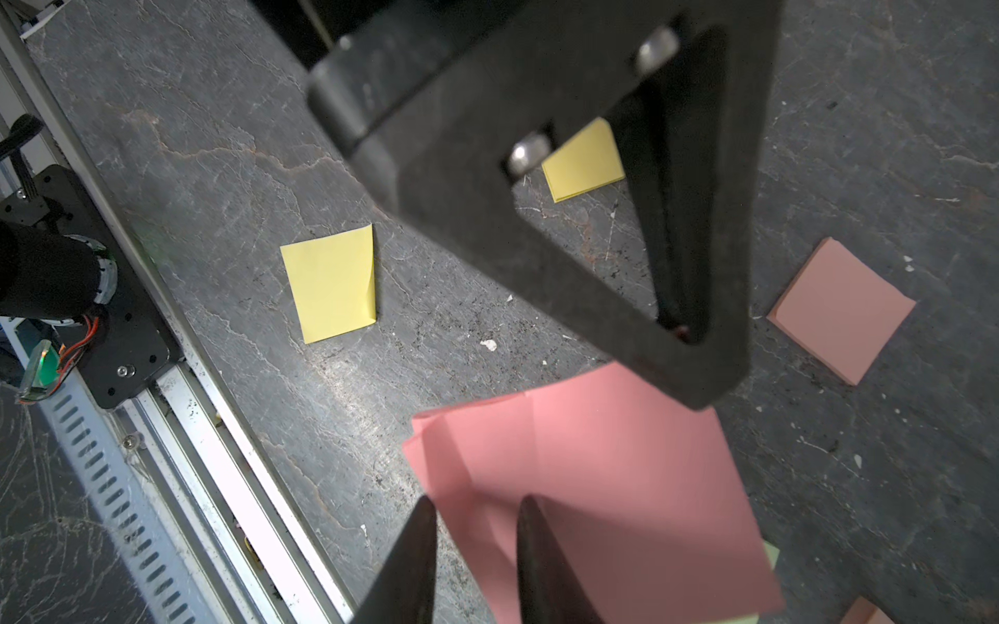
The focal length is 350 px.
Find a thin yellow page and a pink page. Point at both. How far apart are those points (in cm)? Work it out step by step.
Thin yellow page: at (331, 265), depth ≈ 28.5 cm
Pink page: at (626, 460), depth ≈ 8.4 cm
Gap across the image ≈ 17.1 cm
Depth gap = 28.5 - 8.4 = 20.1 cm
Distance = √(gap across the image² + depth gap²) = √(17.1² + 20.1²) = 26.4 cm
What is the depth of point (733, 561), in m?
0.086
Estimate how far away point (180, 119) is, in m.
0.308
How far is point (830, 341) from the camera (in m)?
0.268
